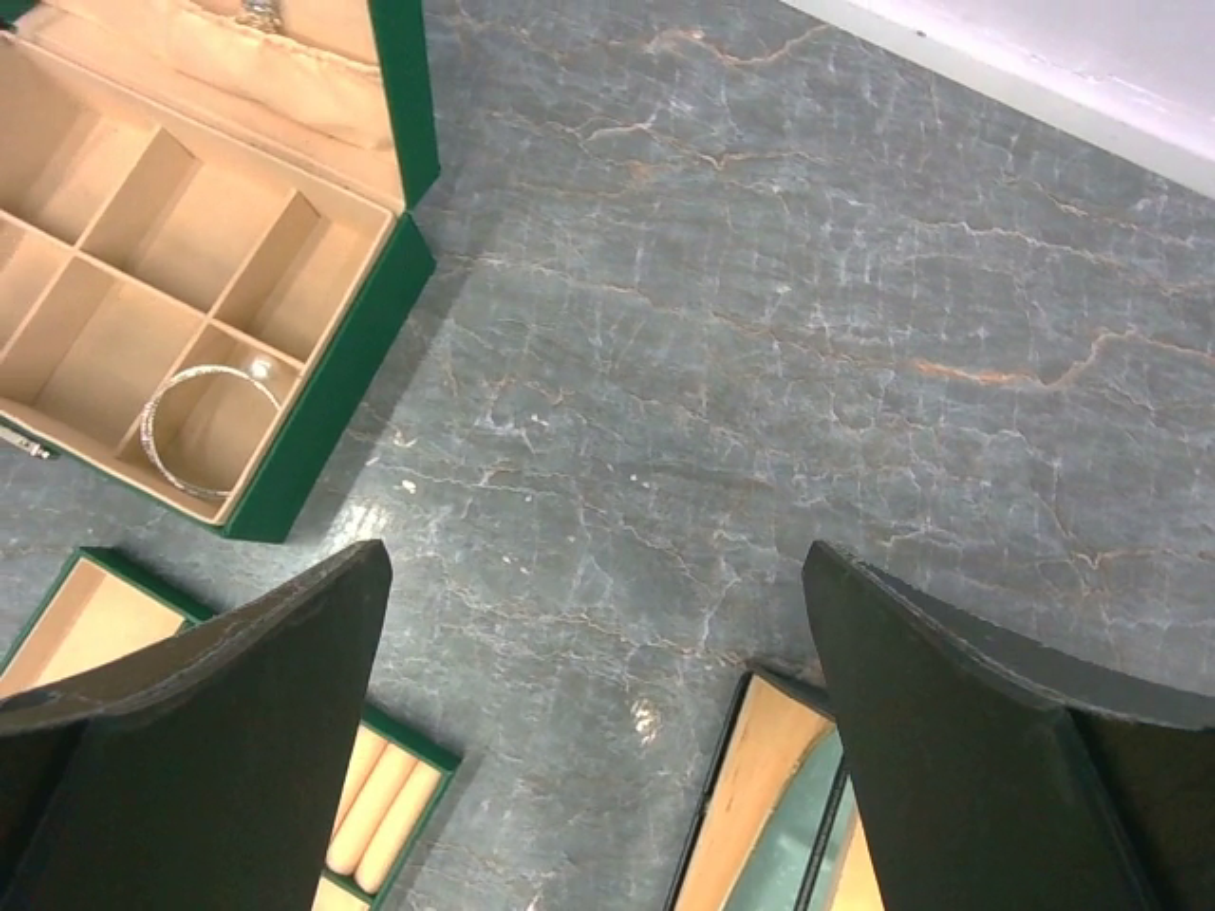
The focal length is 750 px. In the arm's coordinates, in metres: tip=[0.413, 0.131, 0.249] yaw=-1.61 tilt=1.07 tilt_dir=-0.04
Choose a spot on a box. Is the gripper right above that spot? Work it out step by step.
Box: pixel (213, 179)
Spot straight below the gripper: (598, 592)
Error right in the image ~ -0.213 m
Error up in the image ~ 0.228 m
Image right, in the arm's axes = (cos(yaw), sin(yaw)) = (cos(-1.61), sin(-1.61)) = (-0.039, -0.999)
Image up, in the arm's axes = (-sin(yaw), cos(yaw)) = (0.999, -0.039)
Move = error right * image right + error up * image up = -0.213 * (-0.039, -0.999) + 0.228 * (0.999, -0.039) = (0.236, 0.204) m
Target = tip + move = (0.413, 0.131) + (0.236, 0.204) = (0.649, 0.335) m
Length of the move = sqrt(0.236**2 + 0.204**2) = 0.312 m
Lined up (within 0.02 m)? 0.312 >= 0.02, so no
